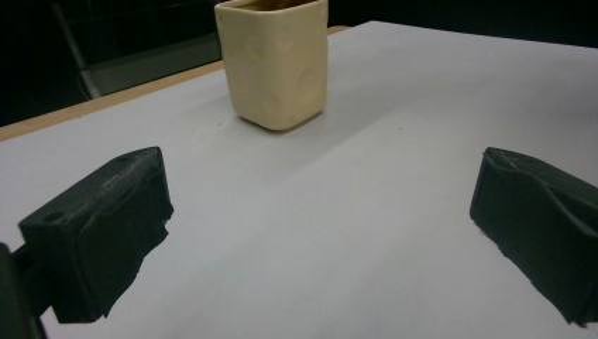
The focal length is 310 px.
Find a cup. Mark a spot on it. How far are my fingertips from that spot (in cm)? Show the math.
Where the fingertips would meet: at (326, 175), depth ≈ 11.2 cm
Cup: at (272, 40), depth ≈ 24.5 cm
Forward = object depth - fingertip depth = 24.5 - 11.2 = 13.3 cm
Right of the fingertips ≈ -3.1 cm
Down from the fingertips ≈ -10.6 cm
Straight-line distance = sqrt(forward^2 + right^2 + down^2) = sqrt(13.3^2 + (-3.1)^2 + (-10.6)^2) = 17.3 cm
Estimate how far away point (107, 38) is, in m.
1.523
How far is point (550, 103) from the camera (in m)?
0.336
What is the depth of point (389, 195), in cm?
22.7
